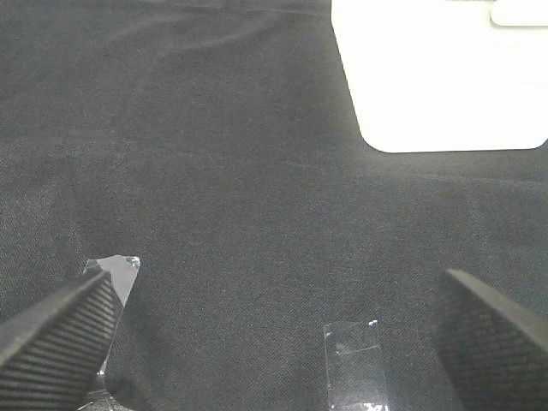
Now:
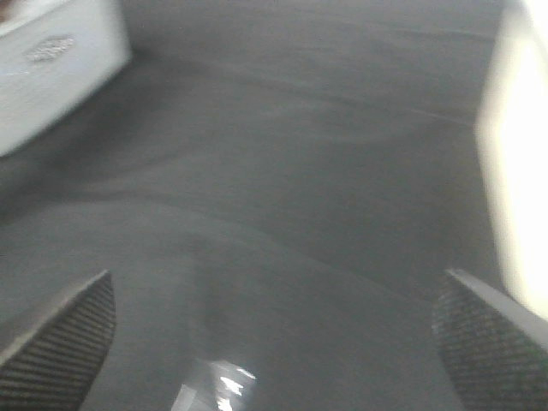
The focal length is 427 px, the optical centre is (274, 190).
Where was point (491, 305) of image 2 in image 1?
on the gripper
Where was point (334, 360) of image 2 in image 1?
[233, 235]
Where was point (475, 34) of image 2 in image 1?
out of view
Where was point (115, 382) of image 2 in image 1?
[14, 302]
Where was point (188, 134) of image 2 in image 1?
[44, 64]
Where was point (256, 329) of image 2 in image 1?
[154, 227]
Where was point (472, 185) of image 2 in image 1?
[333, 69]
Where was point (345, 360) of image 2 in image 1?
[243, 233]
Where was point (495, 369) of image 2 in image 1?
on the gripper
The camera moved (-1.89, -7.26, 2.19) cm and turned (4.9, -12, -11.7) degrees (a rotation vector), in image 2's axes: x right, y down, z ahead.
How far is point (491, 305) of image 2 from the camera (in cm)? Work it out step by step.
In image 1: it moves with the camera, so can't triangulate
Depth ≈ 9.5 cm
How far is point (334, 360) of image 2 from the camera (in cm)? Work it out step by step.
In image 1: (233, 235)
Lens distortion: small
With the camera's turn undone = (233, 235) rotated by (-4.9, 12, 11.7) degrees = (310, 272)
Shift in y = 272 − 360 = -88 px
Pixels from centre = 272 − 190 = 82 px
Depth = (focal length × move down − pixels from centre × move ahead) / shift = (427 × (-7.26) − 82 × 2.19) / (-88) = (-3100.02 − 179.58) / (-88) = -3279.6 / (-88) = 37.3 cm
